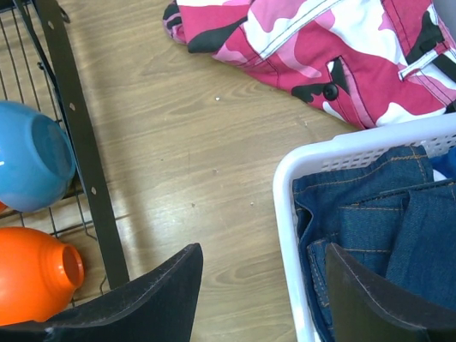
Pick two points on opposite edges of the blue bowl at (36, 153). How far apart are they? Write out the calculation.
True span: about 10.1 cm
Edge pixels: (37, 111), (37, 209)
Apparent span = 209 - 111 = 98 px
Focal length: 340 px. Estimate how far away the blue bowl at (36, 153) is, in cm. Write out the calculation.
Distance = focal length * true span / apparent span = 340 * 10.1 / 98 = 35.0 cm
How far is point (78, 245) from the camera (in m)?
0.409
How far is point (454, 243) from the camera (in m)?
0.282
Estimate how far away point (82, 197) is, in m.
0.410
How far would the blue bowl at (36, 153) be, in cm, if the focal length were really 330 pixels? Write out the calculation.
Distance = focal length * true span / apparent span = 330 * 10.1 / 98 = 34.0 cm
